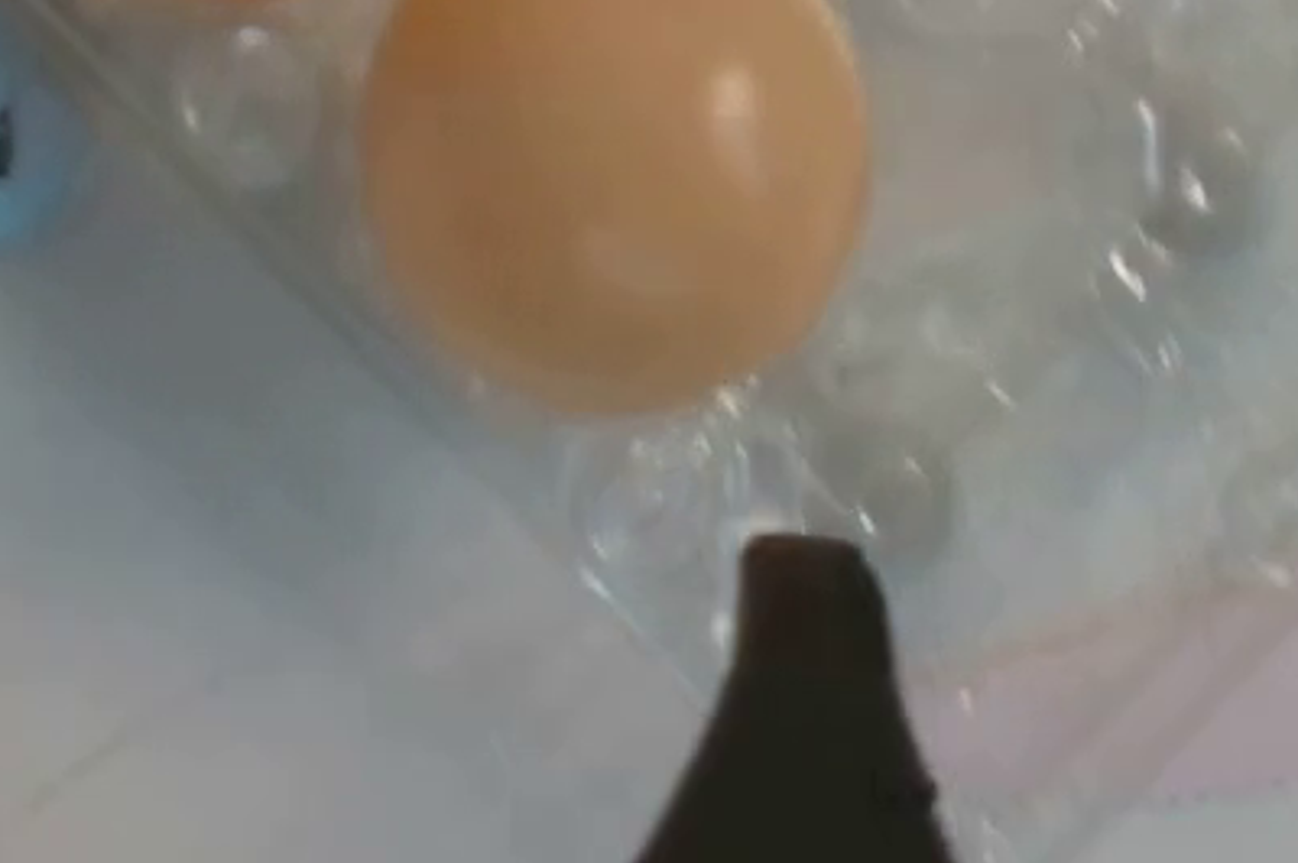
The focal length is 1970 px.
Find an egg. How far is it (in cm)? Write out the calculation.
Pixel: (608, 147)
Edges: (358, 152), (868, 152)
Apparent size = 868 - 358 = 510 px
Actual size: about 4.5 cm
Distance from the camera = focal length * actual size / apparent size = 1970 * 4.5 / 510 = 17.4 cm
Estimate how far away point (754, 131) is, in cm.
16.3
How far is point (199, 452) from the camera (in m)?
0.219
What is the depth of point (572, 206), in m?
0.162
